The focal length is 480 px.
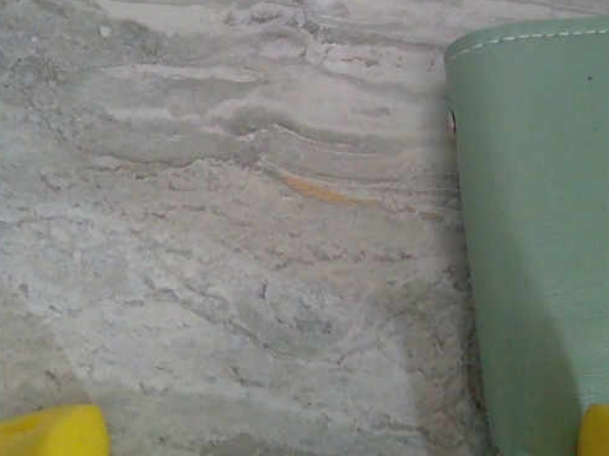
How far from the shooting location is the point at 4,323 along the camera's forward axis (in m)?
0.098

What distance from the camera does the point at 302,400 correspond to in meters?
0.099

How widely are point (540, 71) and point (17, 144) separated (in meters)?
0.110

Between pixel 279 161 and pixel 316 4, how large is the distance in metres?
0.040

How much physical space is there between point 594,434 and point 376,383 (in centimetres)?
4.2

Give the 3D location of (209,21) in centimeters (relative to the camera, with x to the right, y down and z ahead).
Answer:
(-2.2, -4.8, 11.4)

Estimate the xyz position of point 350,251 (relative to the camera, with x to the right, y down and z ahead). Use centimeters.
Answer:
(1.0, 0.5, 10.6)

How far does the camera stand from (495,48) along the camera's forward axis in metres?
0.098

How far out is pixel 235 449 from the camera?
3.78 inches

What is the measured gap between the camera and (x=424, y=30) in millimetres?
118

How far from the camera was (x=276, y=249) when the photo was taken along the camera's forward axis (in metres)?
0.105

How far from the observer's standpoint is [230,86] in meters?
0.112

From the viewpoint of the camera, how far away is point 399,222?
0.108 metres

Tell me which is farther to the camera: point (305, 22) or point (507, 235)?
point (305, 22)

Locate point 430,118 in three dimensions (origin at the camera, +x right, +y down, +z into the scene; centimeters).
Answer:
(3.0, -2.6, 11.4)

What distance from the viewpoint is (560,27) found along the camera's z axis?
3.89 inches

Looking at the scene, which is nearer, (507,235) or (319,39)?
(507,235)

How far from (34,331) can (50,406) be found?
15 mm

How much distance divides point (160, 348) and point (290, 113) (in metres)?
0.058

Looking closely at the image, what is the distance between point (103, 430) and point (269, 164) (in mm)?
64
